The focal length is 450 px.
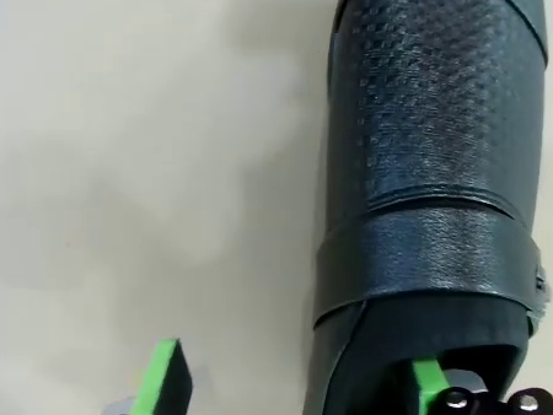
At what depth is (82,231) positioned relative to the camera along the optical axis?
7.57 inches

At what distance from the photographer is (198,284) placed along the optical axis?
201mm

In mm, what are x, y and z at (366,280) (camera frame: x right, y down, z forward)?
(23, 19, 112)

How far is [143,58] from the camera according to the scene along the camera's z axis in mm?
169

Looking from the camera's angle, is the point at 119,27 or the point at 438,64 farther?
the point at 119,27

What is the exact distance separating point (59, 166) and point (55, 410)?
0.503ft

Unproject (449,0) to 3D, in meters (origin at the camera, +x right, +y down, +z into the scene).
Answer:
(0.054, -0.065, 0.122)

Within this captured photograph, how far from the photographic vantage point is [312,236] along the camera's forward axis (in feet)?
0.635

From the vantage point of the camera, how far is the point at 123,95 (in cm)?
17.4

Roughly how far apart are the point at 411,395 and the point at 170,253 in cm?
12.5

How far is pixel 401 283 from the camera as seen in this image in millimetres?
106

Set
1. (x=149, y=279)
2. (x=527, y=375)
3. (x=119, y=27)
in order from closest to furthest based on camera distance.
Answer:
(x=119, y=27)
(x=149, y=279)
(x=527, y=375)

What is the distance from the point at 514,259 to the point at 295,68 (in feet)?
0.357

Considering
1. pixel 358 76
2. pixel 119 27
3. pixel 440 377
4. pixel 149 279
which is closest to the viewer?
pixel 440 377

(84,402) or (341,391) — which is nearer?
(341,391)

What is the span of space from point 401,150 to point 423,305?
42mm

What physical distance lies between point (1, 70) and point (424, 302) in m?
0.192

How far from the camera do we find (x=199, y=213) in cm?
19.0

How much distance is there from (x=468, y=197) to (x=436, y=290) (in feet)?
0.089

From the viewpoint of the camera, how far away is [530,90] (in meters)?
0.130

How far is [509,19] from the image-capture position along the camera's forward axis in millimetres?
127

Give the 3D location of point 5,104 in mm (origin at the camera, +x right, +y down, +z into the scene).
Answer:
(-122, -47, 173)

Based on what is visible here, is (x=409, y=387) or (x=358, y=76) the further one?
(x=358, y=76)
